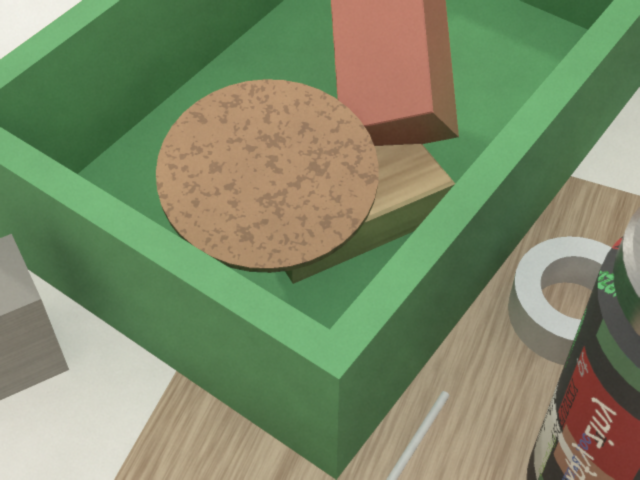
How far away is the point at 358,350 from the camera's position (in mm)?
316

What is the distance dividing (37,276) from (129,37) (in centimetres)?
11.5

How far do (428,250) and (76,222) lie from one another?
0.13 meters

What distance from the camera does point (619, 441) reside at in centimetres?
28.0

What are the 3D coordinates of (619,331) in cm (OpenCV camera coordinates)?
(7.9, 2.4, 25.9)

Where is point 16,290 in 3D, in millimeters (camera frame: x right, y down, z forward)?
(-112, 19, 361)

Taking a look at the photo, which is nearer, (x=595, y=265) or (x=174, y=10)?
(x=595, y=265)

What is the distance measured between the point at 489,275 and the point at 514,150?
0.227 ft

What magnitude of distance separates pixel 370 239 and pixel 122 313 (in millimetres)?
110

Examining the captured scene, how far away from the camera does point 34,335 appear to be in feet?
1.22

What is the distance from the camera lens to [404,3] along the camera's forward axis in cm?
41.4

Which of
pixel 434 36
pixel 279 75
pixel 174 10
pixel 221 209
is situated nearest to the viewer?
pixel 221 209

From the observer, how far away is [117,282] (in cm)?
37.3

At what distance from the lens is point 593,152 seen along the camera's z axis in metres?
0.47

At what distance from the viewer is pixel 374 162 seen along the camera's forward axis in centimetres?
39.9

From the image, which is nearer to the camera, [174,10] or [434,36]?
[434,36]

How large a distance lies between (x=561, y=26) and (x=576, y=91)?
0.15m

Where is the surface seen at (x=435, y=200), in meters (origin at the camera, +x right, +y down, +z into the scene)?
(0.050, -0.017, 0.427)

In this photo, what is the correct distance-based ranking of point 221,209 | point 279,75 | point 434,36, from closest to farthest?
1. point 221,209
2. point 434,36
3. point 279,75

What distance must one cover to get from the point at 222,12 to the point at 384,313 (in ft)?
0.76

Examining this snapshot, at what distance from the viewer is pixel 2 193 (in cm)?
38.6

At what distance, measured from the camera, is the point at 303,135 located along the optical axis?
404 millimetres

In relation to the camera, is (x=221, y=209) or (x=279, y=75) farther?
(x=279, y=75)
